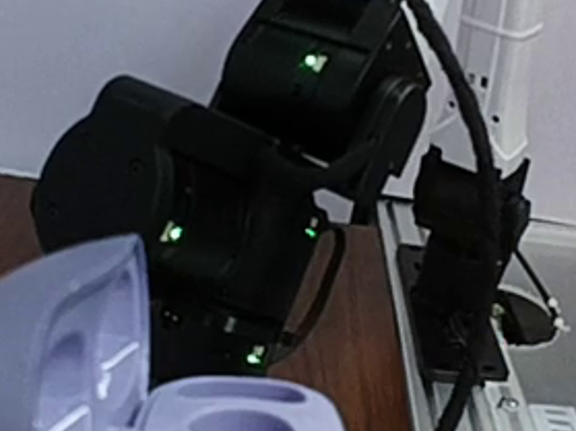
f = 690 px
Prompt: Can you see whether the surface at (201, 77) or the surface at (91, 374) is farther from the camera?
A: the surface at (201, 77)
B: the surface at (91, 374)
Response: A

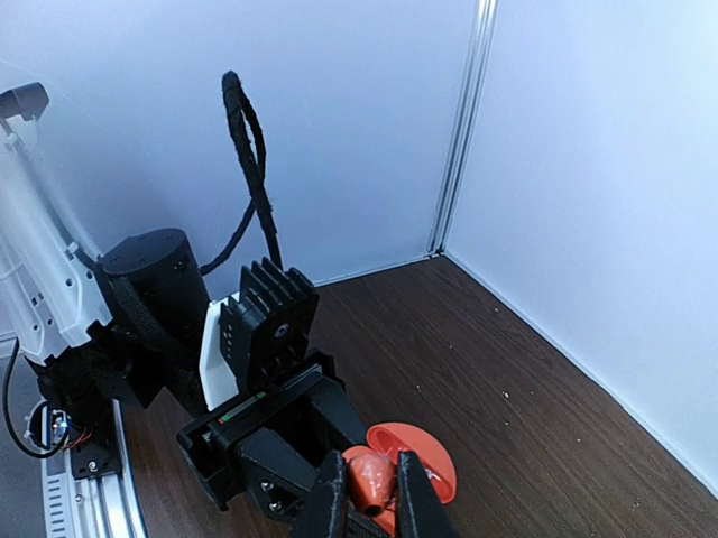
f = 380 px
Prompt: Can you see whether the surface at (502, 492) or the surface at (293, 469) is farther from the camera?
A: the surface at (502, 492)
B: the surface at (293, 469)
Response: A

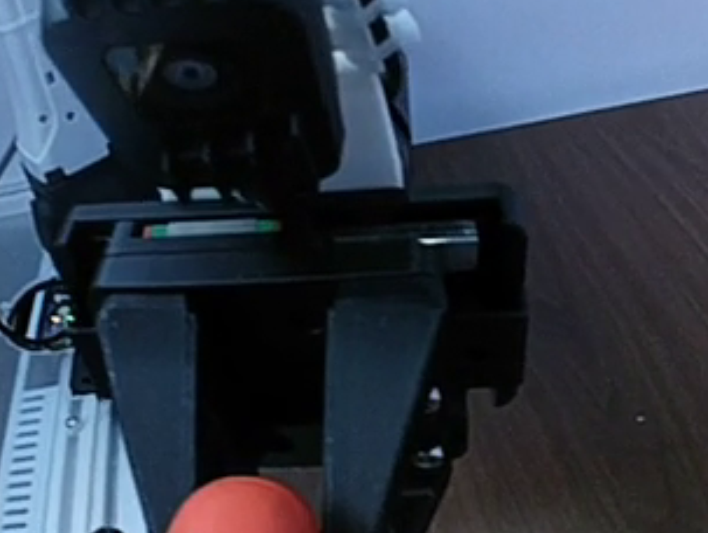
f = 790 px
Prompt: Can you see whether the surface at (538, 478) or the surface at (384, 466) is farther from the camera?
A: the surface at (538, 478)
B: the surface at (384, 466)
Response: A

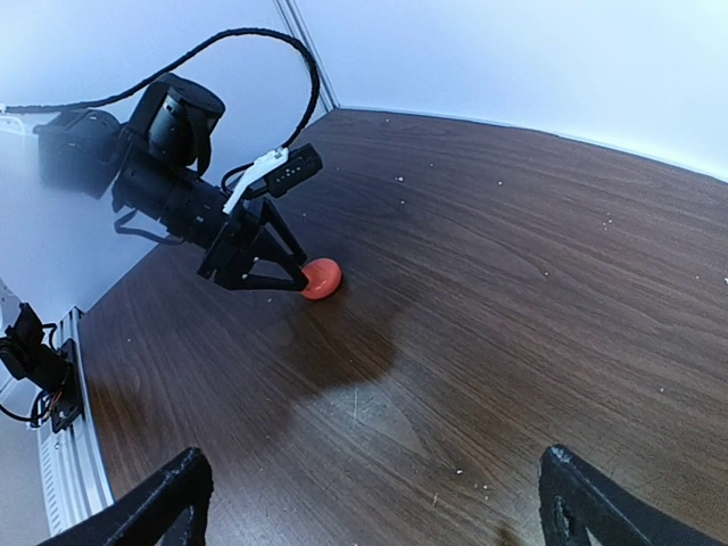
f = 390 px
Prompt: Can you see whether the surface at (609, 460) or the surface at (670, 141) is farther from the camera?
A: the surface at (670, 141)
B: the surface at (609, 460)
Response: A

